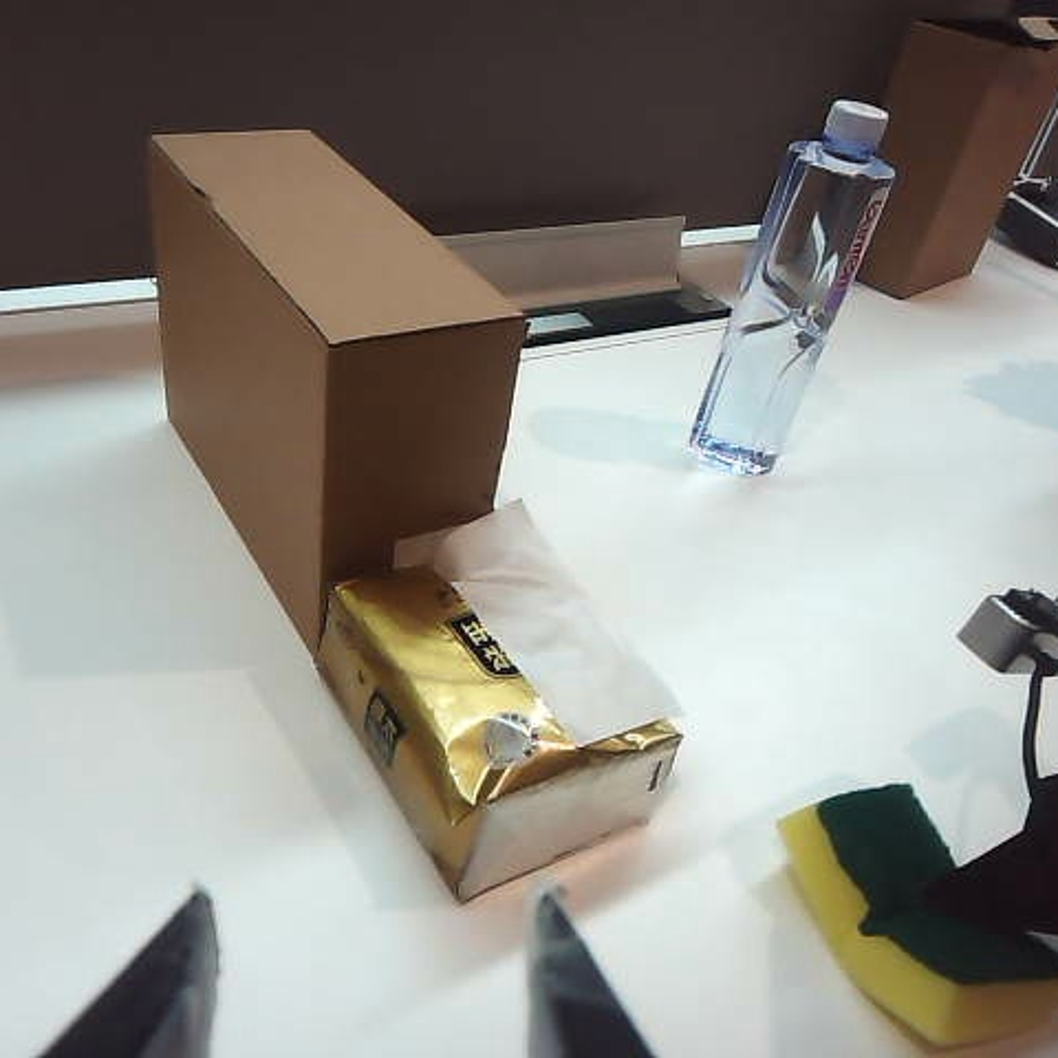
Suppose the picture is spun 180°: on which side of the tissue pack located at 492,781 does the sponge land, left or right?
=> left
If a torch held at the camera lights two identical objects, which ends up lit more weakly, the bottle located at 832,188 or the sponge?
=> the bottle
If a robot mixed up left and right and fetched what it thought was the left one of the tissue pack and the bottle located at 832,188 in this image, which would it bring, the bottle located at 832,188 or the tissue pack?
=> the bottle
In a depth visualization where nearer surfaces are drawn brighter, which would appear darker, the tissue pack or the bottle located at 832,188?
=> the bottle
